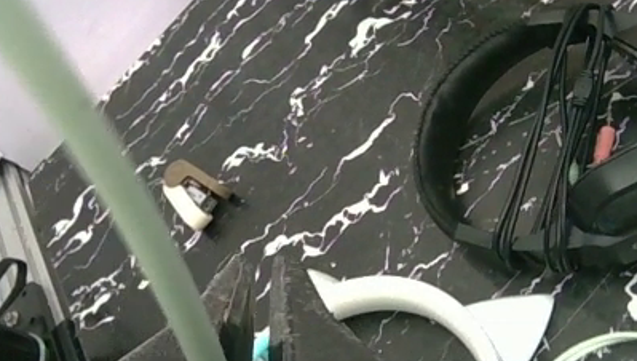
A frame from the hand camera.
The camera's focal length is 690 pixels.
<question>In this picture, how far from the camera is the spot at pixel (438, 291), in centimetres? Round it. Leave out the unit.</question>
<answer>39</answer>
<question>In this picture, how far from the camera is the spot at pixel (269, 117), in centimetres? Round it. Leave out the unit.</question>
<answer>59</answer>
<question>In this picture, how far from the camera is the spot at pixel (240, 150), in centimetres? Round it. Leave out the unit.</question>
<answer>59</answer>
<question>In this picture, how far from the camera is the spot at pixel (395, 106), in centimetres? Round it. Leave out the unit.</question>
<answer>52</answer>
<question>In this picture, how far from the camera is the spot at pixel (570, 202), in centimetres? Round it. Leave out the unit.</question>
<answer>34</answer>
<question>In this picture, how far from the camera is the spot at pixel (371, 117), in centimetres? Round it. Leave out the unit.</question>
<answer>52</answer>
